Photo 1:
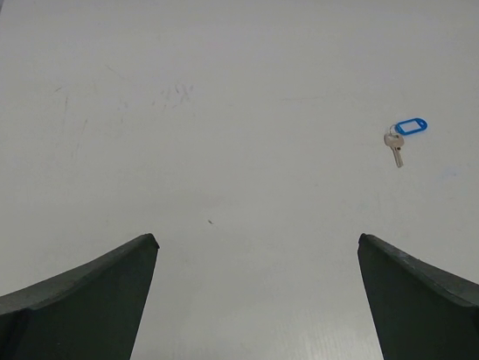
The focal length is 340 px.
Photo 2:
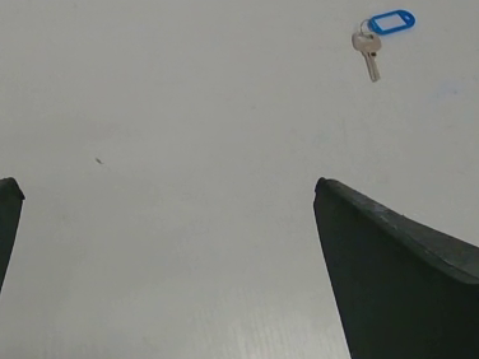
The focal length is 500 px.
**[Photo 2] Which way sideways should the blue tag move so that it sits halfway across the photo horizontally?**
left

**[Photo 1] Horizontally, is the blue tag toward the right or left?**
right

